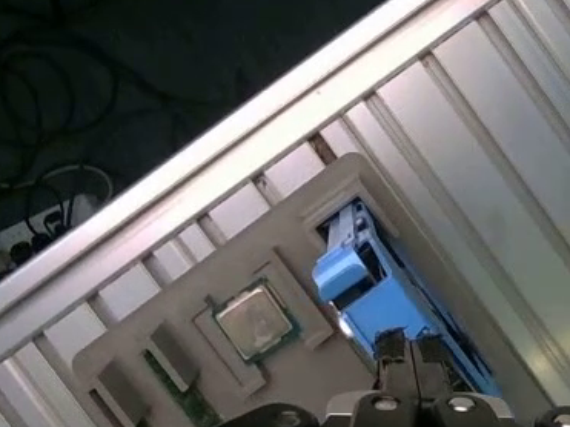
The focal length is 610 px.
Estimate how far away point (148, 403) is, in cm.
34.2
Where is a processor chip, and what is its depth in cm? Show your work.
Position in the image: (254, 320)
Edges: (236, 296), (272, 348)
Span in the image = sqrt((272 - 236)^2 + (348 - 296)^2) = 63 px
Actual span: about 3.5 cm
Depth = focal length * actual span / span in the image = 610 * 3.5 / 63 = 33.9 cm
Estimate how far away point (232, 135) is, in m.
0.348
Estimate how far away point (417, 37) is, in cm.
35.0
